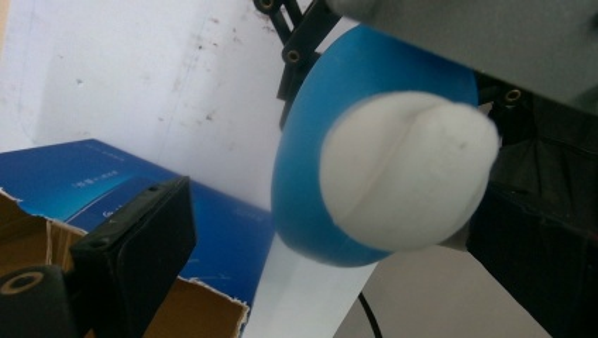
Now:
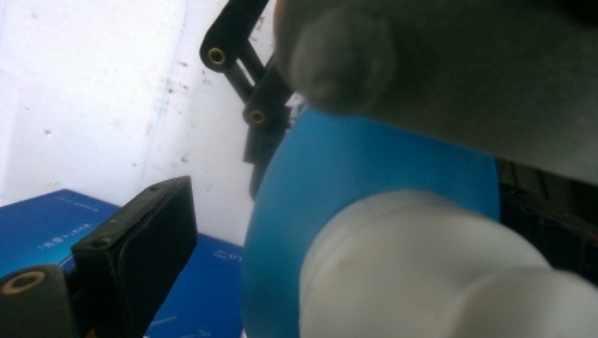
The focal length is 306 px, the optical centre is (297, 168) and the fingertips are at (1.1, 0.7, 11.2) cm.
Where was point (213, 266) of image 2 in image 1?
[234, 222]
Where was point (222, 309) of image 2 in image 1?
[241, 258]
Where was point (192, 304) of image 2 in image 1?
[214, 251]
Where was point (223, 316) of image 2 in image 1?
[242, 264]
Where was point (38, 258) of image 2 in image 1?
[72, 195]
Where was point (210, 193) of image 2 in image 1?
[233, 152]
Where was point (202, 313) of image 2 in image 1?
[223, 259]
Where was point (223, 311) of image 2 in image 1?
[242, 261]
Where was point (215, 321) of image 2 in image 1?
[235, 267]
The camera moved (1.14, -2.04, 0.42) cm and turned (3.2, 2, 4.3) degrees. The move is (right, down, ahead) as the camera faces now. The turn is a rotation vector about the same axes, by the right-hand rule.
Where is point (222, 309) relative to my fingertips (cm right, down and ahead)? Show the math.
In image 1: (241, 258)
Lens distortion: small
With the camera's turn undone = (241, 258) rotated by (-3.2, -2, -4.3) degrees = (236, 282)
Disparity in y = 282 - 309 = -27 px
Pixels from centre = 282 - 168 = 114 px
Depth = (focal length × move down - pixels from centre × move ahead) / disparity = (306 × (-2.04) - 114 × 0.42) / (-27) = (-624.24 - 47.88) / (-27) = -672.12 / (-27) = 24.9 cm
Right of the camera = (x - centre x) × depth / focal length = (222 - 297) × 24.9 / 306 = -6.1 cm
Down from the camera = (y - centre y) × depth / focal length = (309 - 168) × 24.9 / 306 = 11.5 cm
From the fingertips = (right, down, depth) - fingertips = (-6.1, 11.5, 24.9) - (1.1, 0.7, 11.2) = (-7.2, 10.8, 13.7) cm
Between the fingers? no
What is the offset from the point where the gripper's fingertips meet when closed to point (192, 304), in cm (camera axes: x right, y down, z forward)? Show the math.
In image 1: (214, 251)
Lens distortion: small
With the camera's turn undone = (214, 251) rotated by (-3.2, -2, -4.3) degrees = (208, 277)
Disparity in y = 277 - 304 = -27 px
Pixels from centre = 277 - 168 = 109 px
Depth = (focal length × move down - pixels from centre × move ahead) / disparity = (306 × (-2.04) - 109 × 0.42) / (-27) = (-624.24 - 45.78) / (-27) = -670.02 / (-27) = 24.8 cm
Right of the camera = (x - centre x) × depth / focal length = (192 - 297) × 24.8 / 306 = -8.5 cm
Down from the camera = (y - centre y) × depth / focal length = (304 - 168) × 24.8 / 306 = 11.0 cm
From the fingertips = (right, down, depth) - fingertips = (-8.5, 11.0, 24.8) - (1.1, 0.7, 11.2) = (-9.6, 10.3, 13.6) cm
Between the fingers? no
